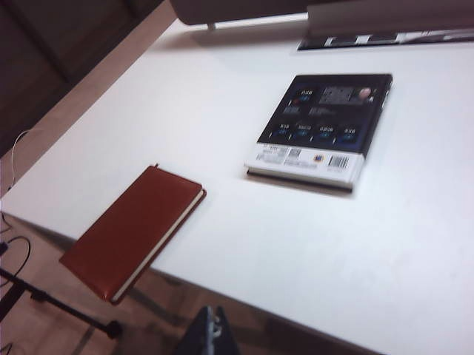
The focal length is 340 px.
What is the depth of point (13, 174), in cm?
237.8
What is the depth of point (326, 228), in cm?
44.9
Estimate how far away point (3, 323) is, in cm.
152.2
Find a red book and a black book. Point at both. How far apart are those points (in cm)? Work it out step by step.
Red book: at (133, 230), depth ~ 53.2 cm
Black book: at (322, 126), depth ~ 54.7 cm
Gap in the image plane ~ 34.5 cm
Depth gap = 54.7 - 53.2 = 1.5 cm
Distance = sqrt(gap in the image plane**2 + depth gap**2) = sqrt(34.5**2 + 1.5**2) = 34.5 cm
